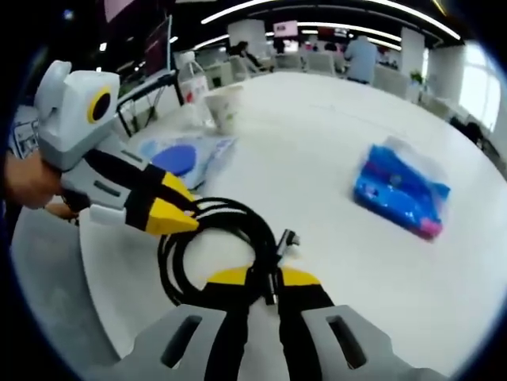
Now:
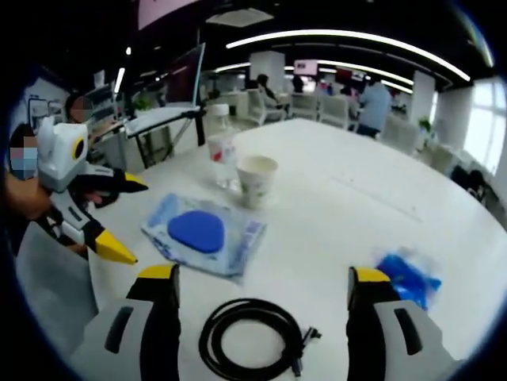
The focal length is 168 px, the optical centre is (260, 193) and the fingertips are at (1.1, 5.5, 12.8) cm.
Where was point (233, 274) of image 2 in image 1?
[198, 185]
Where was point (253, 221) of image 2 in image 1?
[223, 140]
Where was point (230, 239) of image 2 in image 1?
[200, 159]
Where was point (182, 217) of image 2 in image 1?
[160, 155]
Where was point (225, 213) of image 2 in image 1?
[197, 141]
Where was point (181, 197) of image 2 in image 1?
[160, 141]
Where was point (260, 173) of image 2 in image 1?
[225, 95]
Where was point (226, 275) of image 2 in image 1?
[194, 188]
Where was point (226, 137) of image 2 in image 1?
[196, 80]
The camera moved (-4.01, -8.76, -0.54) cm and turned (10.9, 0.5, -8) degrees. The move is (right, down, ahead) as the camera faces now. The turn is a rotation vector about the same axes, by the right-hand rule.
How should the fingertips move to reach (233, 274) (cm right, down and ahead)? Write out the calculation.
In image 1: (198, 185)
Lens distortion: too large to triangulate
Estimated depth ≈ 19.4 cm
Right of the camera ≈ -3.5 cm
Down from the camera ≈ 10.3 cm
Offset = (right, down, depth) - fingertips = (-3.5, 10.3, 19.4) - (1.1, 5.5, 12.8) = (-4.6, 4.8, 6.6) cm
Between the fingers? no
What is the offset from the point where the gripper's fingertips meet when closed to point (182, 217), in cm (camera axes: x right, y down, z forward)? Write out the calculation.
In image 1: (160, 155)
Lens distortion: too large to triangulate
Estimated depth ≈ 27.8 cm
Right of the camera ≈ -14.1 cm
Down from the camera ≈ 4.4 cm
Offset = (right, down, depth) - fingertips = (-14.1, 4.4, 27.8) - (1.1, 5.5, 12.8) = (-15.2, -1.1, 15.0) cm
Between the fingers? no
